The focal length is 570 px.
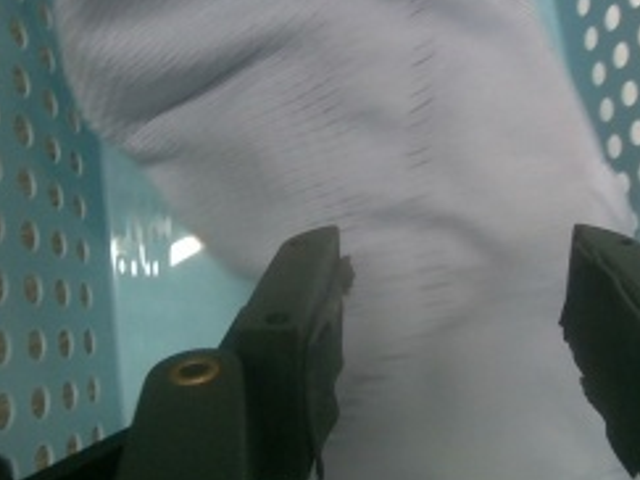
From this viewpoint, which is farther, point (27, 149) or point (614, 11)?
point (614, 11)

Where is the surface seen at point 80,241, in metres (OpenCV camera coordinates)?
(-0.077, 0.000, 0.199)

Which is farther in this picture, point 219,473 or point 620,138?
point 620,138

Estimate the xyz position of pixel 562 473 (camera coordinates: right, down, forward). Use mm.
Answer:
(83, 80, 187)

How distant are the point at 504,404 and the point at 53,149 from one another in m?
0.17

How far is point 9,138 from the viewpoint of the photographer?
0.16 m

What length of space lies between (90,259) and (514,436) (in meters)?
0.15

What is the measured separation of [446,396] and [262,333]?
0.429 feet

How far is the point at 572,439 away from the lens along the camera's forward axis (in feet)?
0.61

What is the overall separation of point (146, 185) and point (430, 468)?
0.471ft

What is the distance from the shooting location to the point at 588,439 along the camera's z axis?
7.38 inches

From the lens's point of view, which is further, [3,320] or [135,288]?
[135,288]

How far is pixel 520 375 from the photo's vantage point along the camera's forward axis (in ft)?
0.62

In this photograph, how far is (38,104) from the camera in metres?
0.18

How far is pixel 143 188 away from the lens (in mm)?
223

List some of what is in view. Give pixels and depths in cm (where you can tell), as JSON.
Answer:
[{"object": "basket", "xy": [11, 249], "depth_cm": 15.8}, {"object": "cloth", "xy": [370, 120]}]

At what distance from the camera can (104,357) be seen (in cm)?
20.4

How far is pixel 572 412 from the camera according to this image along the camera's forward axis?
188 mm
